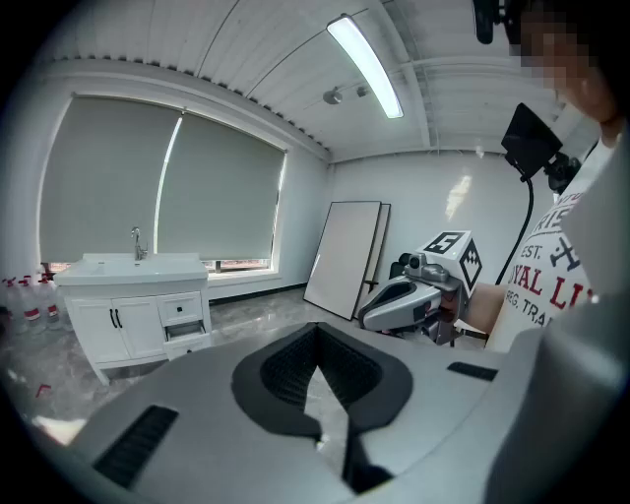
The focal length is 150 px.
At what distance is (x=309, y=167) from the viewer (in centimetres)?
278.7

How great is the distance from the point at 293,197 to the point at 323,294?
1.81 meters

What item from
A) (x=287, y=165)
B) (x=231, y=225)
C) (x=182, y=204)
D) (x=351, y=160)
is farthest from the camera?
(x=351, y=160)

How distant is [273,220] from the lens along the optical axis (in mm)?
2639

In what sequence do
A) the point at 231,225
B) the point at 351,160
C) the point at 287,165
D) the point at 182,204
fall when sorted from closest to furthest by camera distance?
the point at 182,204, the point at 231,225, the point at 287,165, the point at 351,160

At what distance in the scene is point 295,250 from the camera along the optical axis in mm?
2869

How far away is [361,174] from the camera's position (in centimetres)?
270.9

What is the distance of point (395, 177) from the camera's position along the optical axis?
7.529 ft

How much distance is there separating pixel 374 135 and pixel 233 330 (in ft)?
11.96

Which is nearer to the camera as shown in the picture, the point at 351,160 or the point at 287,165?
the point at 287,165

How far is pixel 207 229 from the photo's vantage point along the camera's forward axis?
1.83 meters

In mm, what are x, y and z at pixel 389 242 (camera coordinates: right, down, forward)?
(1214, -147, 2303)

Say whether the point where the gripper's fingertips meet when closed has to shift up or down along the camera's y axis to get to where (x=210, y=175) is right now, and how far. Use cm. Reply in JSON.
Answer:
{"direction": "up", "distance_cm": 112.9}

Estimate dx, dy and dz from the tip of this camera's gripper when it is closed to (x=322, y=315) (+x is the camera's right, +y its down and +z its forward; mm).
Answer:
(89, 886, 1963)

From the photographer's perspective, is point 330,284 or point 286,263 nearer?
point 330,284

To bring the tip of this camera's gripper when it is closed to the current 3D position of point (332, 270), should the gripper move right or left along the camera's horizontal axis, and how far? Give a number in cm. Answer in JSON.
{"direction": "right", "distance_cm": 25.9}

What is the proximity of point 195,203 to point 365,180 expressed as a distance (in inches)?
113.66

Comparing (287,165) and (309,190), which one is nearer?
(287,165)

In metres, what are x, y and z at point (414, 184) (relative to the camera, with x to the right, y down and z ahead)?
(1.651, -1.118, 2.085)

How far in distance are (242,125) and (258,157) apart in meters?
0.57

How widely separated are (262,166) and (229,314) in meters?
2.36

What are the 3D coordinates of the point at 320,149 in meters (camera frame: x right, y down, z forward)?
(0.099, -2.163, 2.768)

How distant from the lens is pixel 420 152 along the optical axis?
6.526ft

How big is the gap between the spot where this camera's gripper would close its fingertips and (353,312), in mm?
2141

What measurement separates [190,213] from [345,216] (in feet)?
7.77

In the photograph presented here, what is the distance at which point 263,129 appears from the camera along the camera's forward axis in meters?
1.90

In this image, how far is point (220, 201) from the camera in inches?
74.63
